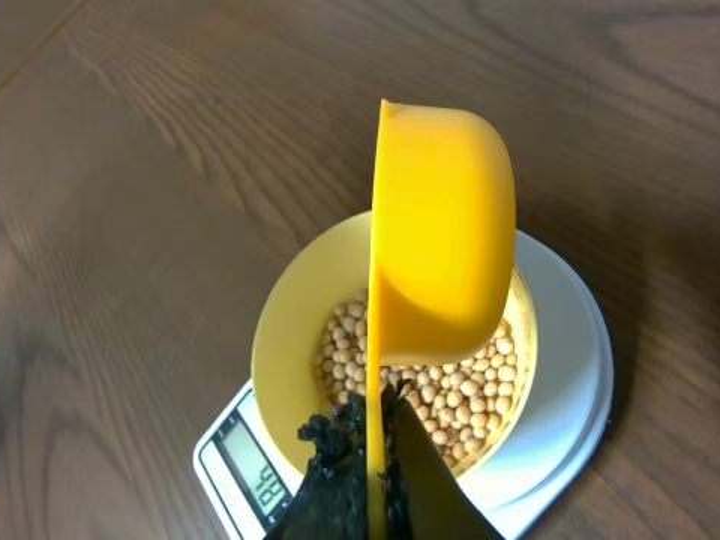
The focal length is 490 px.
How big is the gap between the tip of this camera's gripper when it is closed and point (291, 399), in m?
0.13

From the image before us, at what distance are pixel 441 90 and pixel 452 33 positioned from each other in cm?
5.6

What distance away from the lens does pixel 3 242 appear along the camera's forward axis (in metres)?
0.51

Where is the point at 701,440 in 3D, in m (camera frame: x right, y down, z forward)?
(0.144, 0.072, 0.204)

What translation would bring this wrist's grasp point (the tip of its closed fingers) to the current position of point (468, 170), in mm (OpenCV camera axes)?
(23, -56, 8)

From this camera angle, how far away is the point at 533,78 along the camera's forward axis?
319 mm

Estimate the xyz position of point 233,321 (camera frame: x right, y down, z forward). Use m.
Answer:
(-0.087, 0.036, 0.337)

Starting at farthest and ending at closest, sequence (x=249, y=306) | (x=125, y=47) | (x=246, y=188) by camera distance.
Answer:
(x=125, y=47)
(x=246, y=188)
(x=249, y=306)

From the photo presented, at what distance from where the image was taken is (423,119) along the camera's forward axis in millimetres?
111

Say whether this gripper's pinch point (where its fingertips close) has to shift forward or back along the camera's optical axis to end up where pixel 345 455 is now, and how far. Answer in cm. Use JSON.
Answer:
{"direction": "back", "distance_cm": 2.2}

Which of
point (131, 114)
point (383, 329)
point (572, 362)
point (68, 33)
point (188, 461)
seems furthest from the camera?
point (68, 33)

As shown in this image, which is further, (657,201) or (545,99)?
(545,99)

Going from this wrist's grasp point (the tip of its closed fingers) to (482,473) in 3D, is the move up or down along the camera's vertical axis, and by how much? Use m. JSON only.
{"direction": "down", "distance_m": 0.049}

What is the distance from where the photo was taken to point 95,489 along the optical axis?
0.33 meters

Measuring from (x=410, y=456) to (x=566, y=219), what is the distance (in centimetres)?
23.2

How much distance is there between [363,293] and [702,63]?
235mm

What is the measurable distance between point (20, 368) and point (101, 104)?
31.0 cm

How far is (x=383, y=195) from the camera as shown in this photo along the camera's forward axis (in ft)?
0.33

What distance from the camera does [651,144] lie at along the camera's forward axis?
0.27 metres

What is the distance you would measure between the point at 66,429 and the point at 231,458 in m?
0.17

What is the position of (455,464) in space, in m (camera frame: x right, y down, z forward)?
(0.039, 0.079, 0.198)

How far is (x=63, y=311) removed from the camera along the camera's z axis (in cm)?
42.1

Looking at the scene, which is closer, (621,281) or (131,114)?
(621,281)

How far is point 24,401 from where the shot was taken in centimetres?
39.3

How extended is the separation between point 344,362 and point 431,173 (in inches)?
5.69

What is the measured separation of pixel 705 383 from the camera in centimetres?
21.1

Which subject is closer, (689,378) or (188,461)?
(689,378)
